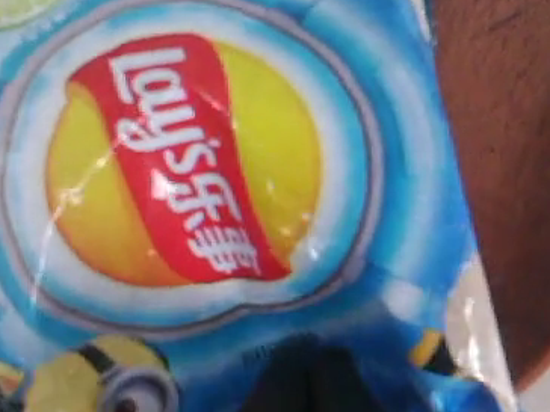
Q1. I want to know how far the spot at pixel 454,290 is from the camera.
A1. It's 10.7 cm away.

Q2. I want to know how far the spot at pixel 466,276 is from the camera.
A2. About 10.8 cm from the camera.

Q3. Measure how far the spot at pixel 20,118 and the spot at pixel 402,6 are from each other.
A3. My estimate is 6.0 cm.

Q4. Please give distance of the spot at pixel 407,133 from the spot at pixel 49,2.
A4. They're about 5.8 cm apart.

Q5. Estimate how far from the lens the spot at pixel 20,118 is.
A5. It's 11.4 cm away.

Q6. I'd like the distance from the camera to the spot at pixel 402,6.
A6. I'd say 11.1 cm.

